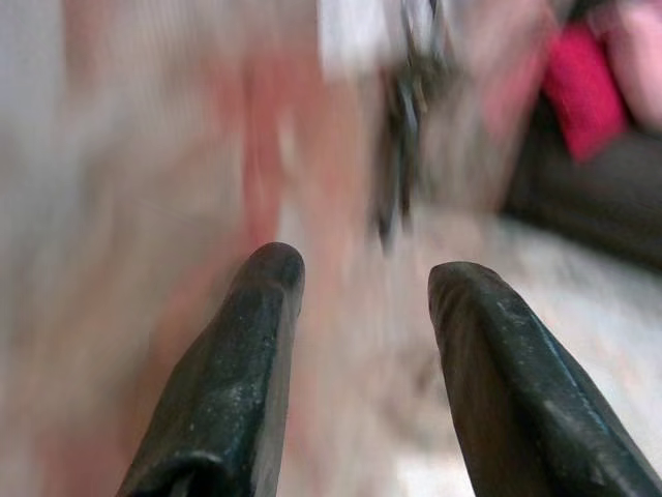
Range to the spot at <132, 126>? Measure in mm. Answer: 86 mm.
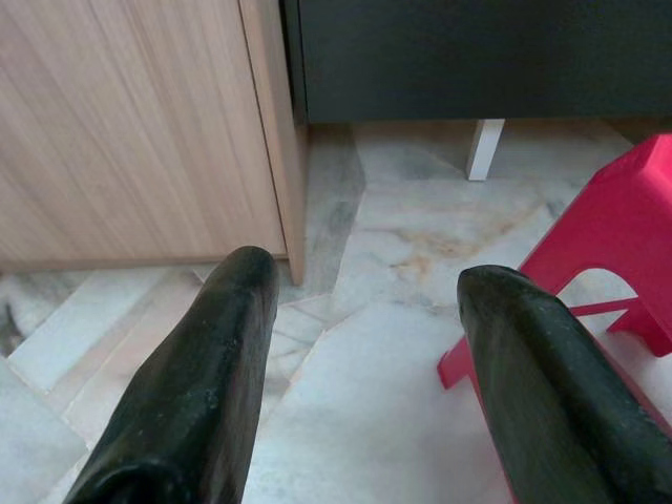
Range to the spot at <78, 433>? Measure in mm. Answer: 608 mm.
